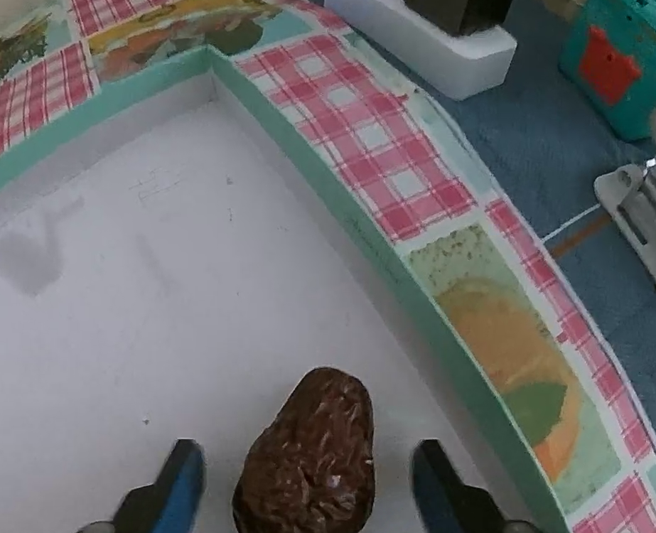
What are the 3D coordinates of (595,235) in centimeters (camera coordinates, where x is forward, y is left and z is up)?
(16.4, -11.6, 1.8)

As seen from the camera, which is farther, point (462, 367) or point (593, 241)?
point (593, 241)

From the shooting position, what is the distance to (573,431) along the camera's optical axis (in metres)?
0.126

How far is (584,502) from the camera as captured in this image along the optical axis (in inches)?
4.52

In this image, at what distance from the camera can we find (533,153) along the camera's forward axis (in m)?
0.181

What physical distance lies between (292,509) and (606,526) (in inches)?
4.60

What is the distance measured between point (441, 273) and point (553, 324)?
4.7cm

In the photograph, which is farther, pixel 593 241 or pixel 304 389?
pixel 593 241

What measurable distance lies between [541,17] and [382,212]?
0.784 ft

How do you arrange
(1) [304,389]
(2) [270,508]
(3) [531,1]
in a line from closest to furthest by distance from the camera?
(2) [270,508] < (1) [304,389] < (3) [531,1]

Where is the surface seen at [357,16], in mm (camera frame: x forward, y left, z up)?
(213, -18, 140)

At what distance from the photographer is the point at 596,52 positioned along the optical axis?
18.6cm

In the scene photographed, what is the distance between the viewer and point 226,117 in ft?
0.567

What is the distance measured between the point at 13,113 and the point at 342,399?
232 mm

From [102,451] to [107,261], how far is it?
6.8 cm

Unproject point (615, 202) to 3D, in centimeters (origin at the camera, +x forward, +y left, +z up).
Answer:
(17.2, -13.4, 3.5)

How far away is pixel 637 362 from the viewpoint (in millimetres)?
138

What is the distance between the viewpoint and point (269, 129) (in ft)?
0.492

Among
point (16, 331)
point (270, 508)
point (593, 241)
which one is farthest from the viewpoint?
point (593, 241)

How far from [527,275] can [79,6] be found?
34.3cm

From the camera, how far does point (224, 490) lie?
0.370 feet

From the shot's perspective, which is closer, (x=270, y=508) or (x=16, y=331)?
(x=270, y=508)

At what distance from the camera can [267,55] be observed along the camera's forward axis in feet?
0.631
